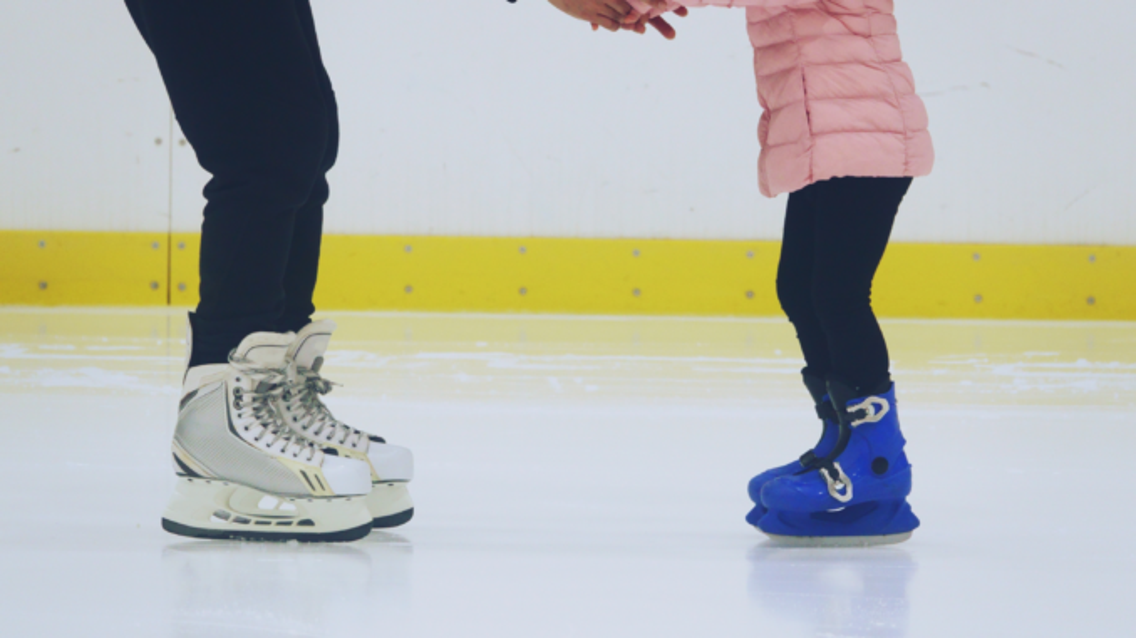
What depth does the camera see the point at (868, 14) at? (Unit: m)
2.209 metres
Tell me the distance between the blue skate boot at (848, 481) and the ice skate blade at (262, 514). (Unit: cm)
79.4 centimetres
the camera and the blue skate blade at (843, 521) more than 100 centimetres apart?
yes
